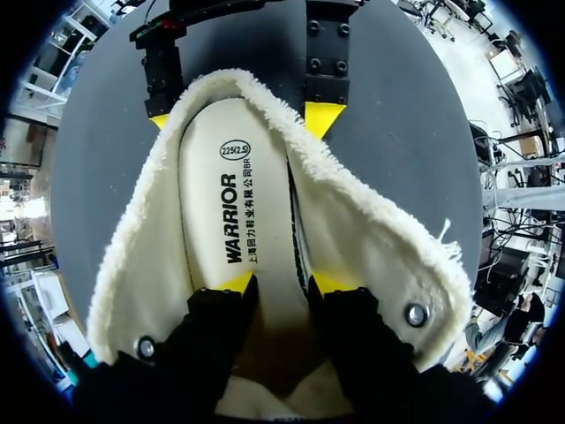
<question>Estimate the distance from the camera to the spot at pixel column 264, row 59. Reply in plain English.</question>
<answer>From the look of it, the spot at pixel column 264, row 59 is 115 millimetres from the camera.</answer>
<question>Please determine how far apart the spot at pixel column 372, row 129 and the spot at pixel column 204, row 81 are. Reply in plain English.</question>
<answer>A string stretched from the spot at pixel column 372, row 129 to the spot at pixel column 204, row 81 would measure 112 millimetres.</answer>
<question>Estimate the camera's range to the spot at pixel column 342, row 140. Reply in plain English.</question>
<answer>The distance from the camera to the spot at pixel column 342, row 140 comes out to 116 millimetres.</answer>
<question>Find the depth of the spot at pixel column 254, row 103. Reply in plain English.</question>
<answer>The spot at pixel column 254, row 103 sits 79 millimetres from the camera.</answer>
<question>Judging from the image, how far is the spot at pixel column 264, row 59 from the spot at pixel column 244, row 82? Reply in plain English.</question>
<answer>The distance from the spot at pixel column 264, row 59 to the spot at pixel column 244, row 82 is 71 millimetres.</answer>
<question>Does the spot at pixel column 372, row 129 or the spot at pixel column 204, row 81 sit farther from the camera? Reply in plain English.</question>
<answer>Ranking the spot at pixel column 372, row 129 and the spot at pixel column 204, row 81 by depth, the farther comes out as the spot at pixel column 372, row 129.</answer>
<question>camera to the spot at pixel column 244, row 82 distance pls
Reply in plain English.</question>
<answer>Seen from the camera, the spot at pixel column 244, row 82 lies at a depth of 75 millimetres.</answer>
